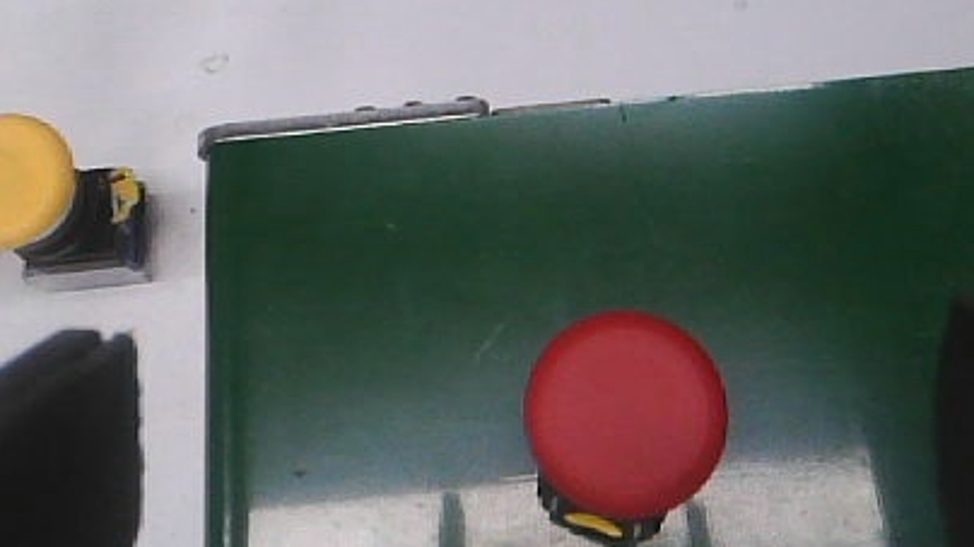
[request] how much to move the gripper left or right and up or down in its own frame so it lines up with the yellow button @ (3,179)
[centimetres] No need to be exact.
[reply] 14 cm left, then 5 cm down.
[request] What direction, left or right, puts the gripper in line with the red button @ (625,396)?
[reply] Right.
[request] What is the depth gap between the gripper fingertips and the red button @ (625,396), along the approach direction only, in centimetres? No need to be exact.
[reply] 10 cm.
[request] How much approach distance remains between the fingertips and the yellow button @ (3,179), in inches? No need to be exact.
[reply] 8 in.
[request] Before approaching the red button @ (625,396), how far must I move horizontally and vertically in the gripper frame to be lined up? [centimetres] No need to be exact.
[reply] 2 cm right, then 5 cm down.
